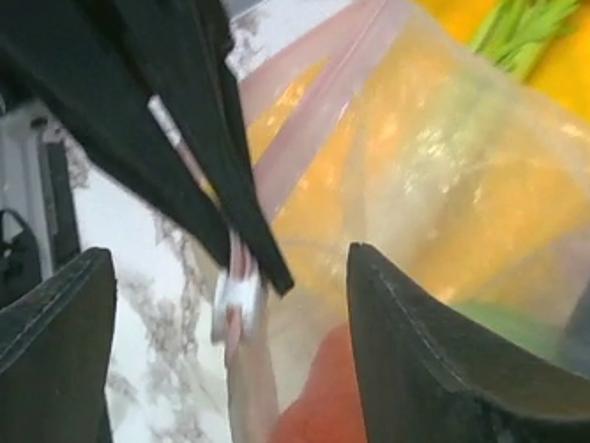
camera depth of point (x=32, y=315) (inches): 4.1
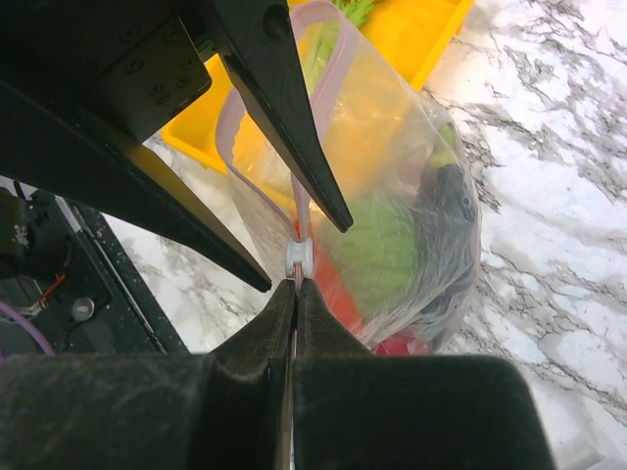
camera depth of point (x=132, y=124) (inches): 5.4
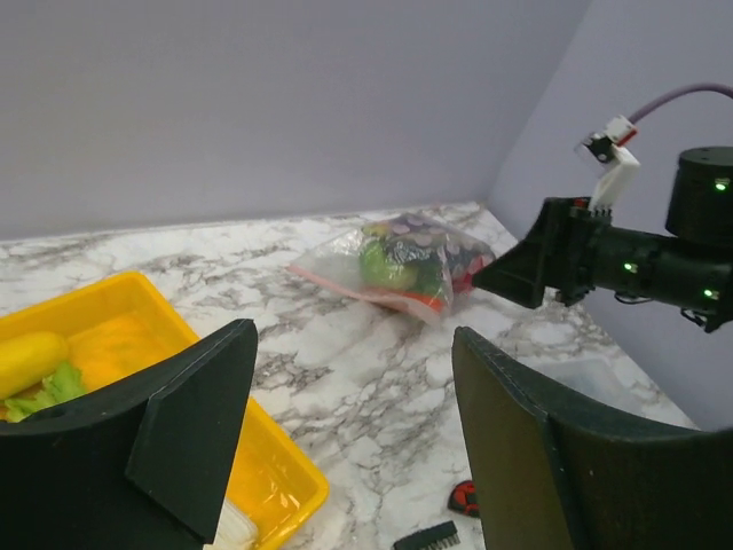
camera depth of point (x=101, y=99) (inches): 21.9
